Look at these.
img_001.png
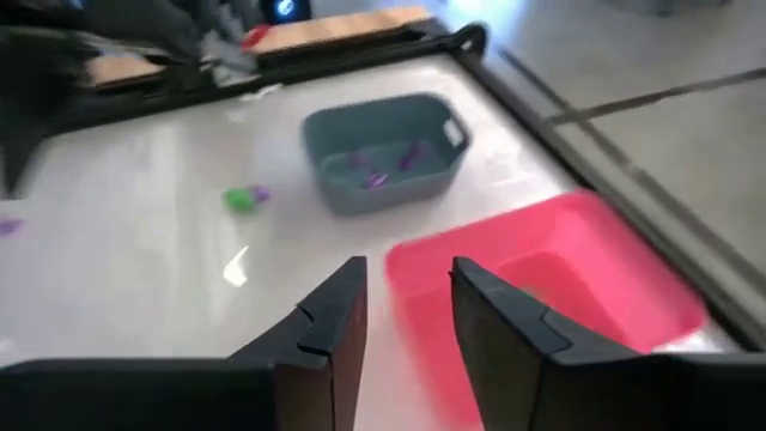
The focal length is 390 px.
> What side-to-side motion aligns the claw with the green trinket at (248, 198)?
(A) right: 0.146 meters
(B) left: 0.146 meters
(B)
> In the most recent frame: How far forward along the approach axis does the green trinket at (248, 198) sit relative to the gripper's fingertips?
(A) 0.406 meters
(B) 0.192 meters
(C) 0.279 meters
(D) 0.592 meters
(C)
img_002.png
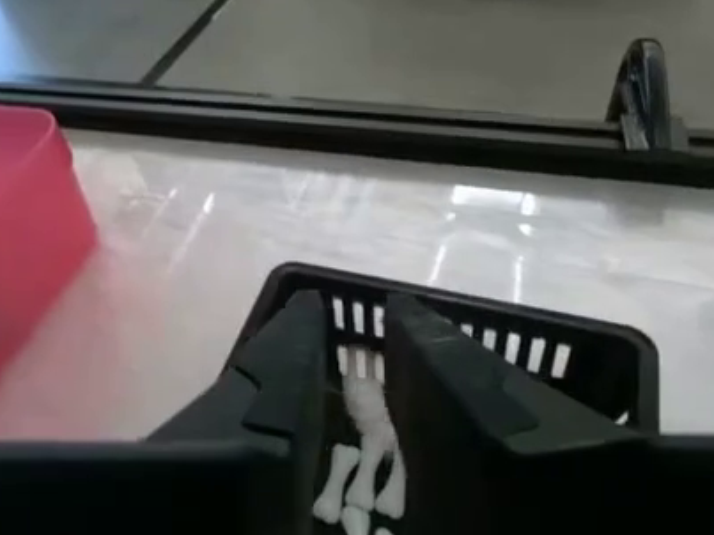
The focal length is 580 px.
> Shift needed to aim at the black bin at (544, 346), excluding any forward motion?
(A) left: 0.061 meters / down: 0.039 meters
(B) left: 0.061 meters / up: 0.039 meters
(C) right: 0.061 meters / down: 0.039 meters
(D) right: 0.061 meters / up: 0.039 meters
(C)
